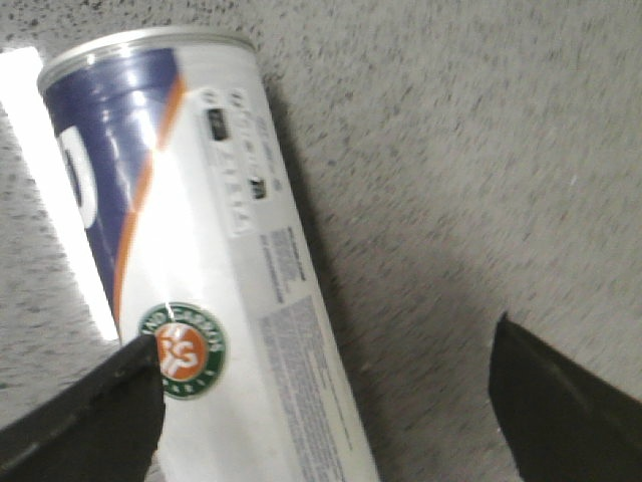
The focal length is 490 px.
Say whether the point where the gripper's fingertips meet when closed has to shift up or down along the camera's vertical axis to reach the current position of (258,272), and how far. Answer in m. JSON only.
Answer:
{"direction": "up", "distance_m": 0.020}

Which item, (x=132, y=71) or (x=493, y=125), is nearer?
(x=132, y=71)

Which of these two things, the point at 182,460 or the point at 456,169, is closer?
the point at 182,460

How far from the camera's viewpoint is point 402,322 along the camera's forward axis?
0.745 feet

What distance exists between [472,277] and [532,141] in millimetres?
73

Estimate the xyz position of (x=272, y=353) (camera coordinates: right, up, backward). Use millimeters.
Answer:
(-15, -35, -141)

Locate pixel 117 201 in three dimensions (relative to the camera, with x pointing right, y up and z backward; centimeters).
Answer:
(-5.6, 0.8, -13.2)

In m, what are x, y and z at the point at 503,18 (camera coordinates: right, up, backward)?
(0.085, 0.101, -0.237)

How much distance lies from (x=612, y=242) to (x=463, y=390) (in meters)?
0.108

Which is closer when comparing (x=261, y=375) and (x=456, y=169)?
(x=261, y=375)

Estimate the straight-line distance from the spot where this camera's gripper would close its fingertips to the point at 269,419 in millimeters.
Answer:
35

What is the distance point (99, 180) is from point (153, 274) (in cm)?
2.9

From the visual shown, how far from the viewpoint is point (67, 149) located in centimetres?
13.8

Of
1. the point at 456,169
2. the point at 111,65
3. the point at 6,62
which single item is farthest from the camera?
the point at 456,169

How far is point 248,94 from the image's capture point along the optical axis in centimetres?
14.7

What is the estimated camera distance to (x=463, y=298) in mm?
234

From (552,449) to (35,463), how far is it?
3.33 inches

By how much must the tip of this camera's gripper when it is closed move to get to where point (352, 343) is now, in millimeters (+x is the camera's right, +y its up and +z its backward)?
(12, -19, -104)

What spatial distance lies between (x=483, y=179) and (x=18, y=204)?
199 millimetres

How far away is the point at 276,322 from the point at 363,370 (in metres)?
0.094

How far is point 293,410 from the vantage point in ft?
0.468

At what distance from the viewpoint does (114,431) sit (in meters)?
0.091

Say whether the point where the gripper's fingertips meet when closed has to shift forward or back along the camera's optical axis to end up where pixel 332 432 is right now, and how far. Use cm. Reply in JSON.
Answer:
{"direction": "forward", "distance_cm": 3.4}

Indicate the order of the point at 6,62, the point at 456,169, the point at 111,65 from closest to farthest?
the point at 111,65 → the point at 6,62 → the point at 456,169

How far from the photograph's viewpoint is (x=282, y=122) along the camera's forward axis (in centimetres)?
21.3

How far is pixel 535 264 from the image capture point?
9.55 inches

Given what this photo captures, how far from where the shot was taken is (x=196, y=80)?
135 millimetres
